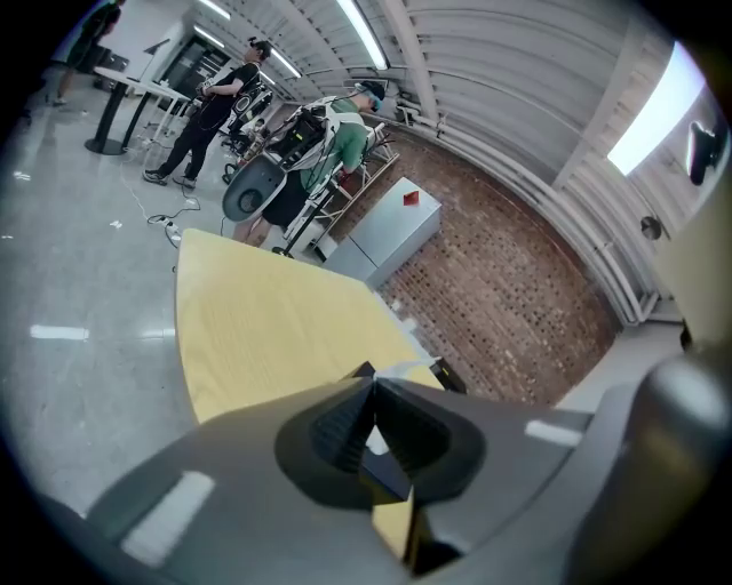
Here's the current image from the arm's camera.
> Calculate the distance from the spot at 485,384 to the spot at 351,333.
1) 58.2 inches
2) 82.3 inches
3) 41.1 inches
2
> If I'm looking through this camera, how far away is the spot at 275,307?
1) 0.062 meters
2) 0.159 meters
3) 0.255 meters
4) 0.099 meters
3
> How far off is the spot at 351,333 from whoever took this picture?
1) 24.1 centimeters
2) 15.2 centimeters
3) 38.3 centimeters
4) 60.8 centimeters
3
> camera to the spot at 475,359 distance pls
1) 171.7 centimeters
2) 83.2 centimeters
1
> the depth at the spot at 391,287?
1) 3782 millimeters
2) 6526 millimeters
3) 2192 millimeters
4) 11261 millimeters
3
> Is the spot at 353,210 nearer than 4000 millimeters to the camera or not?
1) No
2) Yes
2
